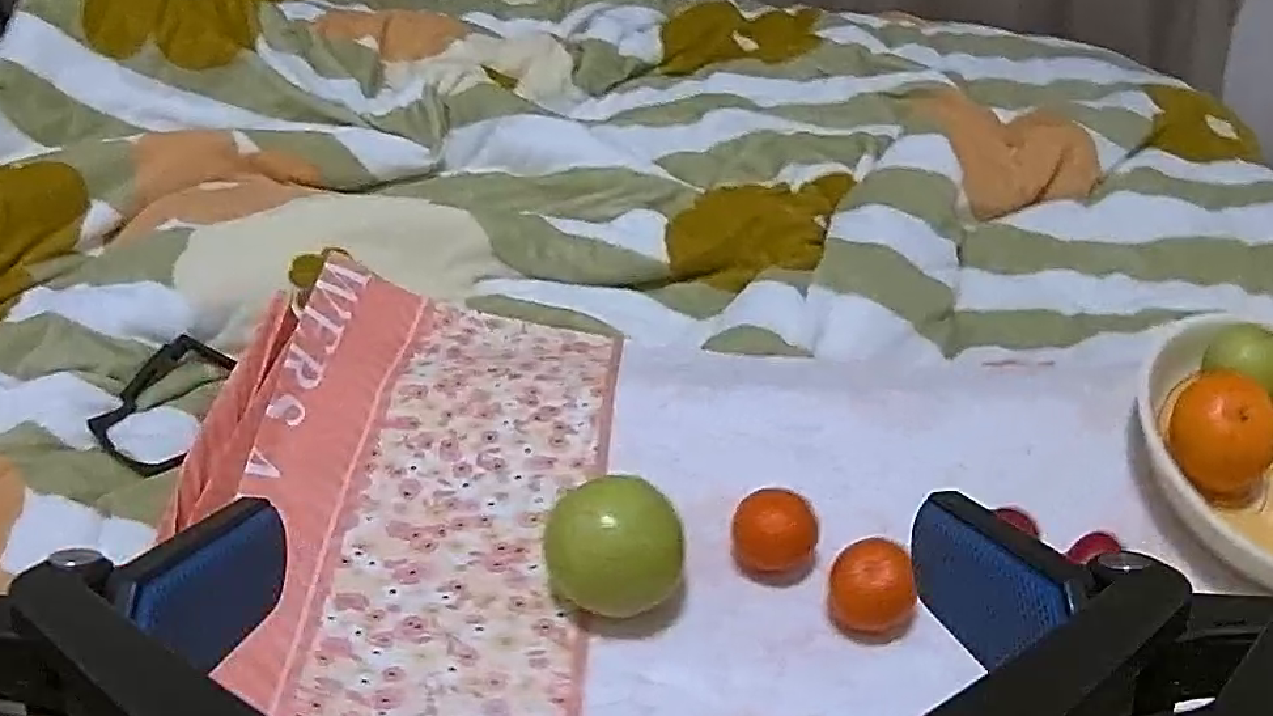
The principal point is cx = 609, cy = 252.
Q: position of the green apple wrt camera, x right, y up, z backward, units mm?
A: (5, -96, -353)
